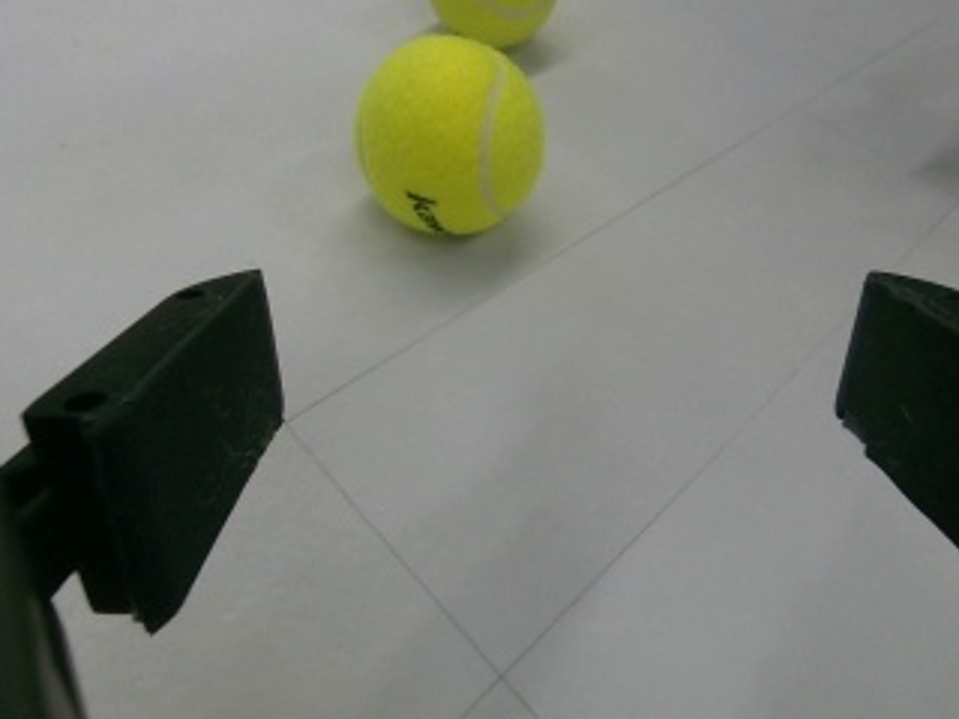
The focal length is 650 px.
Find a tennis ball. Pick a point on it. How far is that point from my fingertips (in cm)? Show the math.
Where the fingertips would meet: at (546, 331), depth ~ 10.8 cm
Tennis ball: at (451, 127), depth ~ 19.9 cm
Forward = object depth - fingertip depth = 19.9 - 10.8 = 9.1 cm
Right of the fingertips ~ -2.5 cm
Down from the fingertips ~ -6.7 cm
Straight-line distance = sqrt(forward**2 + right**2 + down**2) = sqrt(9.1**2 + (-2.5)**2 + (-6.7)**2) = 11.6 cm
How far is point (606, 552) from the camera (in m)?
0.177
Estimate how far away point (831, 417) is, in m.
0.218
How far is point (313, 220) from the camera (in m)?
0.242
